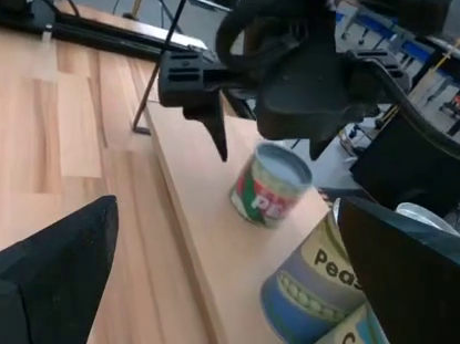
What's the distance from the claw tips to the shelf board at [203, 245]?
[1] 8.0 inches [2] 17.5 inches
1
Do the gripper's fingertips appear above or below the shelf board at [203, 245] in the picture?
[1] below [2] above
2
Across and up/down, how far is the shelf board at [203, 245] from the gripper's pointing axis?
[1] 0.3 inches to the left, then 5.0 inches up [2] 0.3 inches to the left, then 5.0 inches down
2
